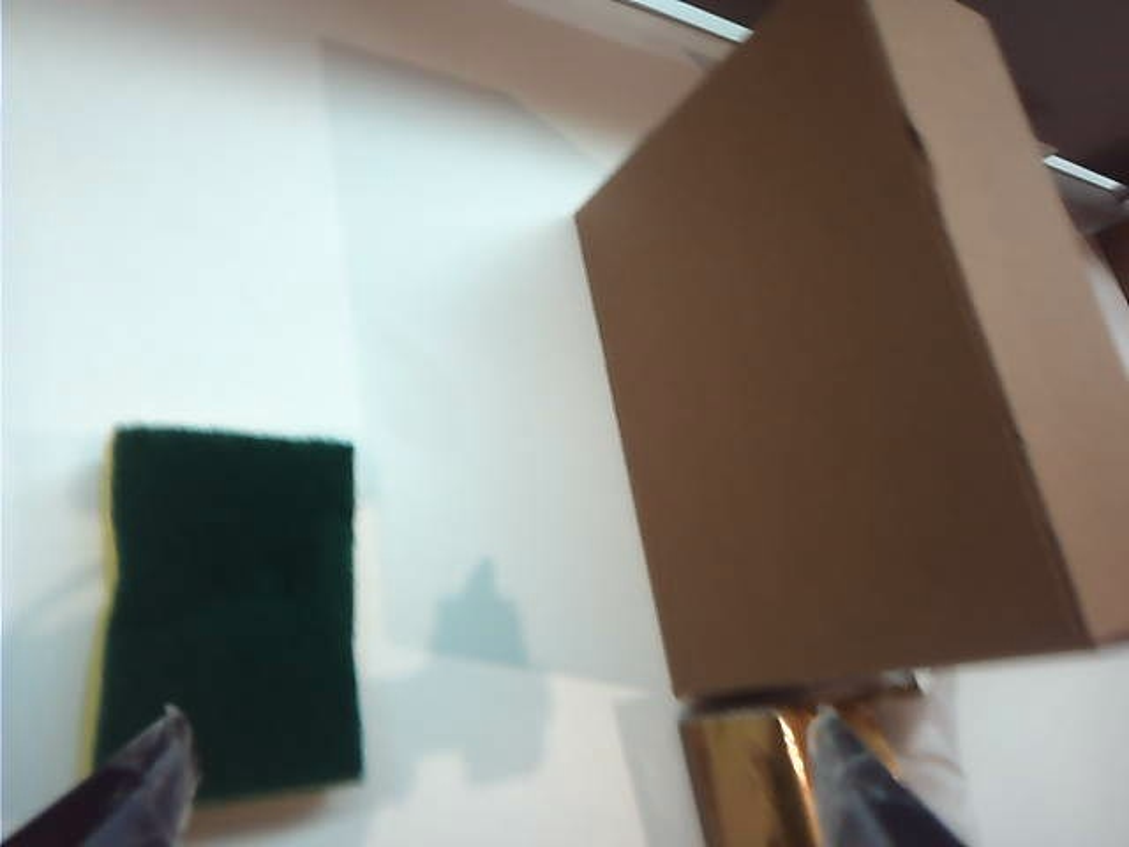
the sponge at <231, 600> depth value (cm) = 23.3
